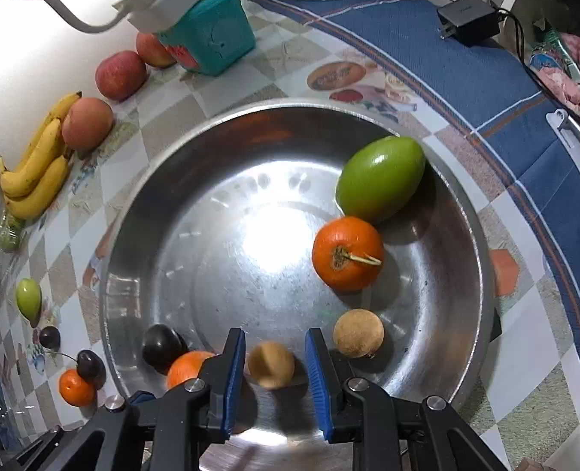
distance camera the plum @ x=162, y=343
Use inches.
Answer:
Maybe 5 in.
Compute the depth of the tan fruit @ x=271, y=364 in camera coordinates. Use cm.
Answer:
Depth: 11 cm.
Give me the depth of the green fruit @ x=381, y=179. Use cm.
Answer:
The depth is 12 cm.
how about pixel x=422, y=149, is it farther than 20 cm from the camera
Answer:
nope
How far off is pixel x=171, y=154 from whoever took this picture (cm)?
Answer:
Close to 17 cm.
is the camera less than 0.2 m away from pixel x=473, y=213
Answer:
yep
